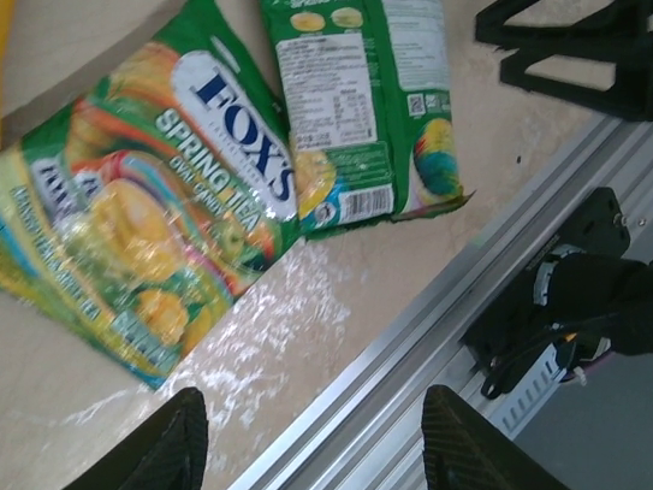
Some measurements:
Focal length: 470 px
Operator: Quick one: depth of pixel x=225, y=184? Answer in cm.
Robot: I'd say 23.4 cm.
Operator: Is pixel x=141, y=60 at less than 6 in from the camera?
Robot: nope
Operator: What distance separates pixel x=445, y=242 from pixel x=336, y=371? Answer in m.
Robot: Straight line: 0.123 m.
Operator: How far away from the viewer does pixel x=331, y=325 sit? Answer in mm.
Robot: I'd estimate 308 mm.
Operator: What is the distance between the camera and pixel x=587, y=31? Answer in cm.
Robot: 20.6 cm from the camera.
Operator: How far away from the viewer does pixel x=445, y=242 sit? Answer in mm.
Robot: I'd say 347 mm.
